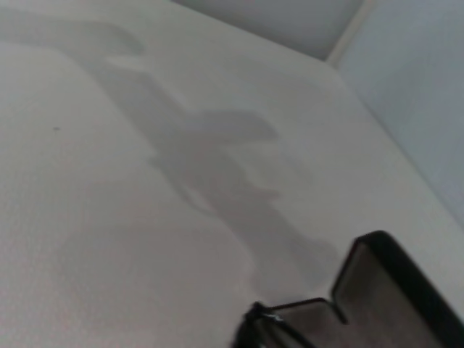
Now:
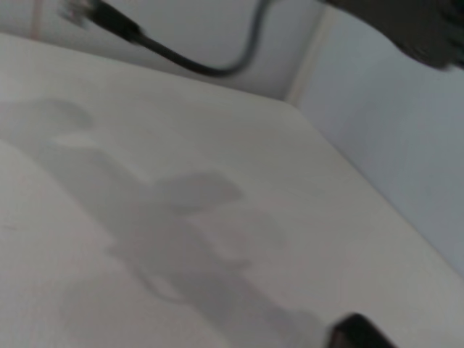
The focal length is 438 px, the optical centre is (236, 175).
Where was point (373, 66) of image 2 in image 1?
[423, 32]
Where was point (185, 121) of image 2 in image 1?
[228, 64]
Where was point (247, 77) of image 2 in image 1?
[291, 33]
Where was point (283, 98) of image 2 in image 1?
[325, 59]
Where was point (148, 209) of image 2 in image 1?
[191, 135]
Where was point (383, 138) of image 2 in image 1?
[423, 106]
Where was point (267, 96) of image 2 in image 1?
[308, 55]
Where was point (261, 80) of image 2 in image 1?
[305, 38]
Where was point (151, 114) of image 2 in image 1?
[196, 52]
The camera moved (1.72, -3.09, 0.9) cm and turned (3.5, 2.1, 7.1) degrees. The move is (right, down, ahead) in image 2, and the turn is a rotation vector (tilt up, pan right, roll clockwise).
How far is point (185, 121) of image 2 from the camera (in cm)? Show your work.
Match in image 1: (228, 64)
Lens distortion: small
With the camera's turn undone = (228, 64) rotated by (-3.5, -2.1, -7.1) degrees = (200, 95)
Disparity in y = 95 − 121 = -26 px
Pixels from centre = 95 − 175 = -80 px
Depth = (focal length × move down − pixels from centre × move ahead) ÷ disparity = (438 × (-3.09) − (-80) × 0.9) ÷ (-26) = (-1353.42 − (-72)) ÷ (-26) = -1281.42 ÷ (-26) = 49.3 cm
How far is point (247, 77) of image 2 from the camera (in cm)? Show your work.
Match in image 1: (291, 33)
Lens distortion: small
With the camera's turn undone = (291, 33) rotated by (-3.5, -2.1, -7.1) degrees = (258, 58)
Disparity in y = 58 − 77 = -19 px
Pixels from centre = 58 − 175 = -117 px
Depth = (focal length × move down − pixels from centre × move ahead) ÷ disparity = (438 × (-3.09) − (-117) × 0.9) ÷ (-19) = (-1353.42 − (-105.3)) ÷ (-19) = -1248.12 ÷ (-19) = 65.7 cm
